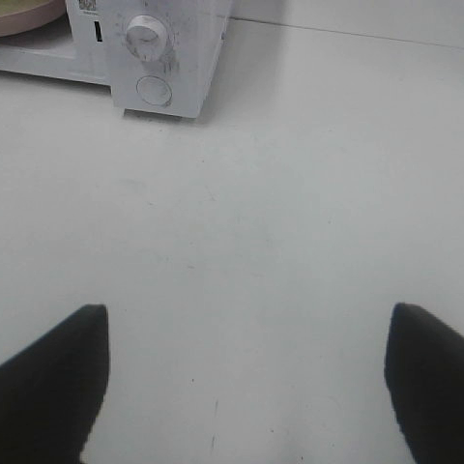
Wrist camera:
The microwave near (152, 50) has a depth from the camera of 17.4 inches.
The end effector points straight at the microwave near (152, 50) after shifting 3.2 inches to the left and 2.1 inches up.
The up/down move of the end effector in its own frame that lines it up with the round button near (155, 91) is 0.5 inches up.
